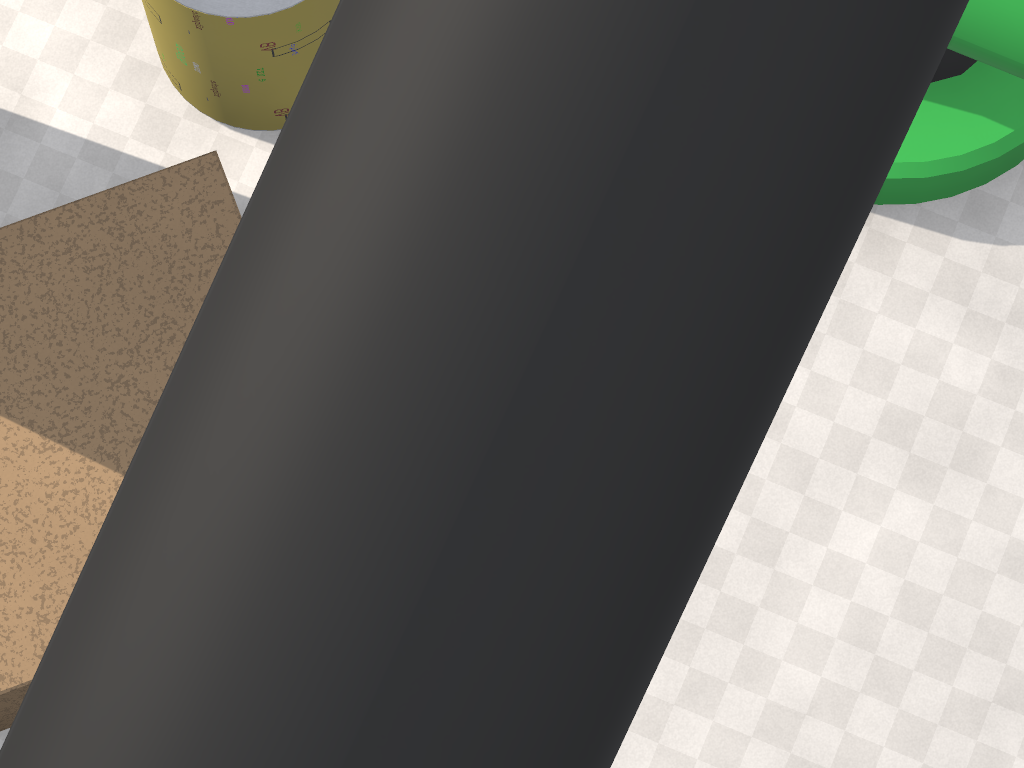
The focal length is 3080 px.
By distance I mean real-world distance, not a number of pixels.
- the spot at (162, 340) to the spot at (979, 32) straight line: 26.2 cm
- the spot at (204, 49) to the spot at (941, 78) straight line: 23.4 cm
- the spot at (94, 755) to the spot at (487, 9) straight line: 11.3 cm
